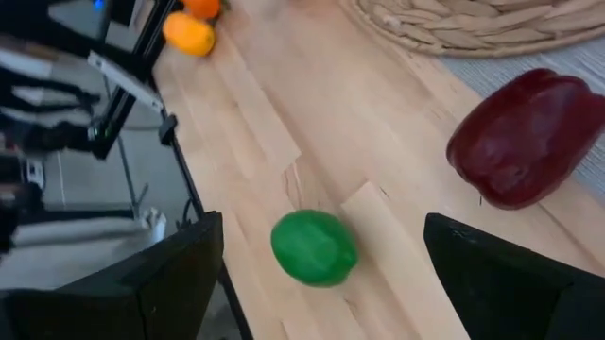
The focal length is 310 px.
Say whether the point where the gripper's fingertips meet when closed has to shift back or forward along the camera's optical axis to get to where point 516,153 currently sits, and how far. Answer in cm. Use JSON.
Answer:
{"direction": "forward", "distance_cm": 6.4}

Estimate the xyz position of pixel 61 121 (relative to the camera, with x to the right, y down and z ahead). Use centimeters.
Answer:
(-52.1, -11.3, 66.3)

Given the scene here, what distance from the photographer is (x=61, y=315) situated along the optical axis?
41 mm

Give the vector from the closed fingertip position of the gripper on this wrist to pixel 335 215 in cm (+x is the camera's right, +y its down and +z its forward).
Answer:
(2.6, 2.6, 20.8)

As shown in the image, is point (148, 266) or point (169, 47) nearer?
point (148, 266)

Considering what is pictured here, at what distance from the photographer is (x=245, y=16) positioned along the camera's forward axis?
44.5 cm

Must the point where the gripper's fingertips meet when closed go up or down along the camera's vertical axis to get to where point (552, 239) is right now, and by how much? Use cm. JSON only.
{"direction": "down", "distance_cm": 2.7}

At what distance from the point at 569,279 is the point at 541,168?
13.7cm

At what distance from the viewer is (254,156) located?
40.6cm

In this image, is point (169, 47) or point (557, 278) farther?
point (169, 47)

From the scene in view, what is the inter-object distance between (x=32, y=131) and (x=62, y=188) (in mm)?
3845

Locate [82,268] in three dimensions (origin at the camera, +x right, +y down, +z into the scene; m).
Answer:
(-1.348, 0.594, 1.879)

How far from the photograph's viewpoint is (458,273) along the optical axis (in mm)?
88

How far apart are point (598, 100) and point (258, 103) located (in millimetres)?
333

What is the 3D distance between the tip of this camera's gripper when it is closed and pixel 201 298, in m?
0.05

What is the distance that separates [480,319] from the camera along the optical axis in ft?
0.26

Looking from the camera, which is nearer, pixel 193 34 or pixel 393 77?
pixel 393 77

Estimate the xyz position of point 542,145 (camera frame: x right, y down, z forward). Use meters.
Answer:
(0.135, -0.015, 0.168)

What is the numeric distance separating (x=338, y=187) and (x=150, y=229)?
229.8 cm

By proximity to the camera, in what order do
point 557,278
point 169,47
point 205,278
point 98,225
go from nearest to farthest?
point 557,278
point 205,278
point 169,47
point 98,225

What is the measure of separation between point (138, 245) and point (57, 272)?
1.579ft

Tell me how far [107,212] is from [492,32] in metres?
2.62

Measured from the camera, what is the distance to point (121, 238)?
6.893 feet

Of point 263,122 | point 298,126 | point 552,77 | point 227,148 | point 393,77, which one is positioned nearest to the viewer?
point 552,77

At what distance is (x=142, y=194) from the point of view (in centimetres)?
246.8

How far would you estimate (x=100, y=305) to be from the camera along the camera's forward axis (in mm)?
48

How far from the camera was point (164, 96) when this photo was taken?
58.4 cm
